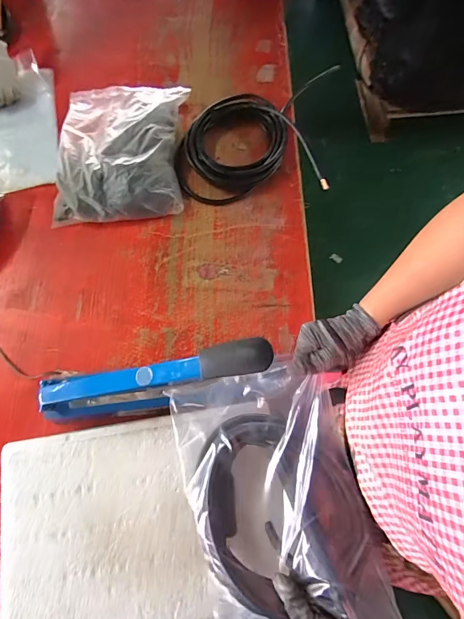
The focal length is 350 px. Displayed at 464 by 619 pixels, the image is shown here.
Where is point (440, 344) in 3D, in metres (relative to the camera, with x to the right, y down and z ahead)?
(0.162, 0.028, 0.291)

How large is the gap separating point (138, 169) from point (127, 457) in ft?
1.743

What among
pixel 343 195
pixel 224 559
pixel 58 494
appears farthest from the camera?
pixel 343 195

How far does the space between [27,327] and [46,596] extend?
425 millimetres

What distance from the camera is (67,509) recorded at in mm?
486

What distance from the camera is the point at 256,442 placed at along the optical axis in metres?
0.490

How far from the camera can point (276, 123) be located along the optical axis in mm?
763

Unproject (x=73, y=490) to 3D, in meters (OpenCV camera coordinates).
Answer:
(-0.237, 0.268, 0.494)

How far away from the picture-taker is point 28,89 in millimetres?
774

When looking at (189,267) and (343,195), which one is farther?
(343,195)

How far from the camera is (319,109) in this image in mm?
1573

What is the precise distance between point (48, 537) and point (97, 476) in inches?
3.95

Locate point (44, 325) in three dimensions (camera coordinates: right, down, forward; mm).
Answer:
(-365, 32, 640)

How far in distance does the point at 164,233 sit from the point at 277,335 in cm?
31.3

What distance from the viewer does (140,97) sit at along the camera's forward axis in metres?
0.770

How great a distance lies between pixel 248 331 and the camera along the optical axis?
2.205ft

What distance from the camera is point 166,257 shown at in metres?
0.704

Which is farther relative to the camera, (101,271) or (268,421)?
(101,271)

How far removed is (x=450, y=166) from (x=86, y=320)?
155.6 centimetres

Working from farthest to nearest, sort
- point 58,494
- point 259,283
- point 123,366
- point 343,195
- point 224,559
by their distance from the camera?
point 343,195 > point 259,283 > point 123,366 > point 58,494 > point 224,559

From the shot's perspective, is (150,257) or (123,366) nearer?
(123,366)

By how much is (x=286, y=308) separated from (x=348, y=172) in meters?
1.152

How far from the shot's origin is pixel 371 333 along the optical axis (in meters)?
0.453
